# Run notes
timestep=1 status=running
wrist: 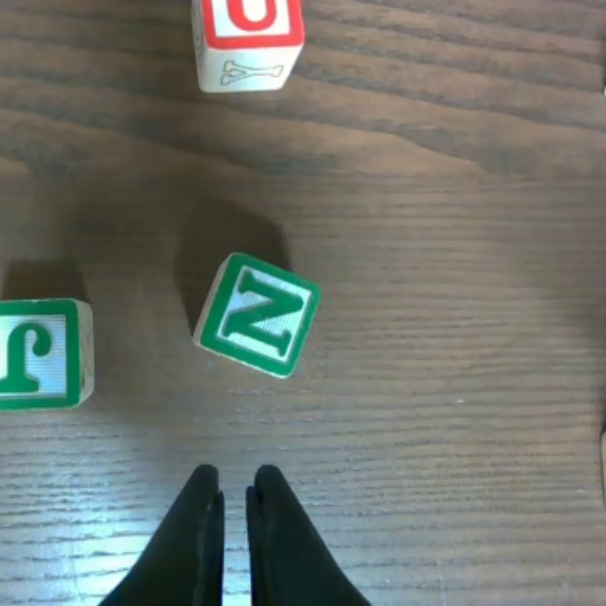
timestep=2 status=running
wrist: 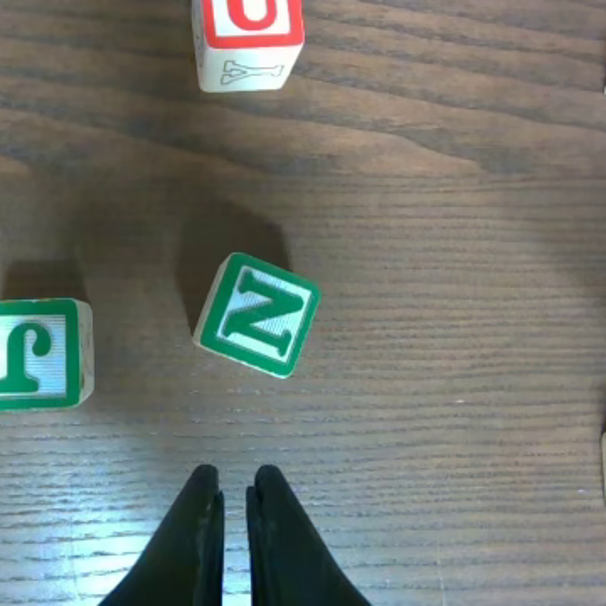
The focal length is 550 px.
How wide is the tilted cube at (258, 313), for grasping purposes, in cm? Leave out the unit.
3.1

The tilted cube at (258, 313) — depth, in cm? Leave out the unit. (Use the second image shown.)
15.7

